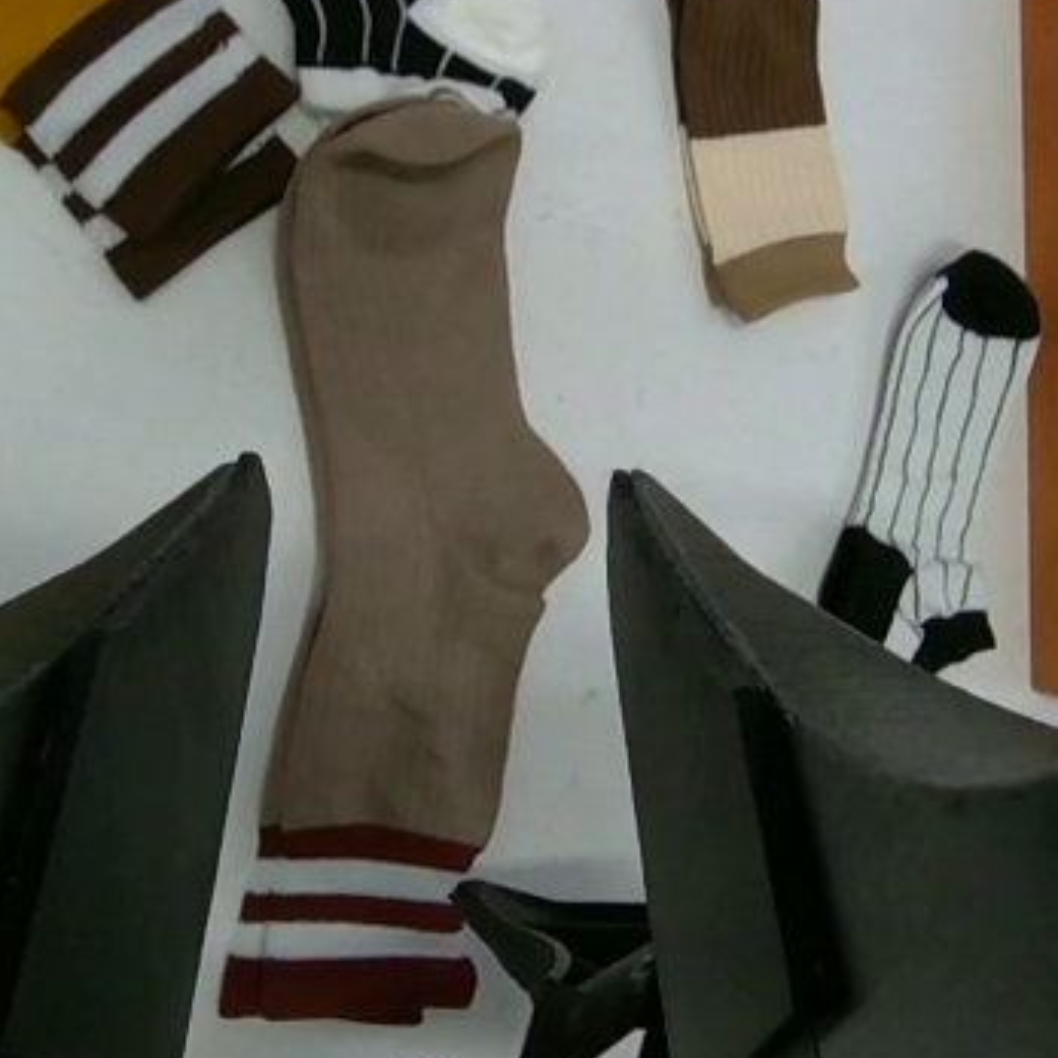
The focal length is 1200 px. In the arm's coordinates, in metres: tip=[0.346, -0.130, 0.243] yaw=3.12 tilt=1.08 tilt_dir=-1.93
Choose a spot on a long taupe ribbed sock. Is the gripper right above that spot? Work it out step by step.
Long taupe ribbed sock: pixel (446, 510)
Going straight down, the gripper lands at: (41, 479)
Error right in the picture: about 0.131 m
Error up in the picture: about -0.009 m
Picture right, in the arm's axes = (cos(yaw), sin(yaw)) = (cos(3.12), sin(3.12)) = (-1.000, 0.022)
Picture up, in the arm's axes = (-sin(yaw), cos(yaw)) = (-0.022, -1.000)
Move = error right * picture right + error up * picture up = 0.131 * (-1.000, 0.022) + (-0.009) * (-0.022, -1.000) = (-0.131, 0.012) m
Goal = tip + move = (0.346, -0.130) + (-0.131, 0.012) = (0.215, -0.118) m
Distance to move = sqrt((-0.131)^2 + 0.012^2) = 0.132 m
Lined up (within 0.02 m)? 0.132 >= 0.02, so no
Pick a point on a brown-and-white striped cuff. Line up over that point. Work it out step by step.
Brown-and-white striped cuff: pixel (352, 931)
Going straight down, the gripper lands at: (41, 479)
Error right in the picture: about 0.104 m
Error up in the picture: about -0.145 m
Picture right, in the arm's axes = (cos(yaw), sin(yaw)) = (cos(3.12), sin(3.12)) = (-1.000, 0.022)
Picture up, in the arm's axes = (-sin(yaw), cos(yaw)) = (-0.022, -1.000)
Move = error right * picture right + error up * picture up = 0.104 * (-1.000, 0.022) + (-0.145) * (-0.022, -1.000) = (-0.101, 0.147) m
Goal = tip + move = (0.346, -0.130) + (-0.101, 0.147) = (0.245, 0.017) m
Distance to move = sqrt((-0.101)^2 + 0.147^2) = 0.178 m
Lined up already (within 0.02 m)? 0.178 >= 0.02, so no
